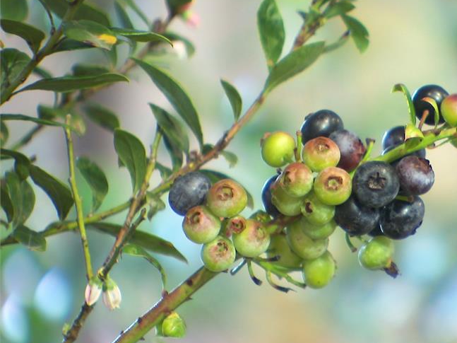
For this image, determine the depth of the shaded leaf at (143, 240). Around 28.8 cm.
Would you say pixel (171, 129) or the small round fruit at (375, 184) is farther from the camera? Pixel (171, 129).
Depth to the green leaf at (74, 83), please. Around 26.9 cm.
What's the distance to pixel (328, 128) from the camera position? Around 27.0 cm.
Quick check: how far is the small round fruit at (375, 184) from the shaded leaf at (143, 240)? Around 7.2 cm.
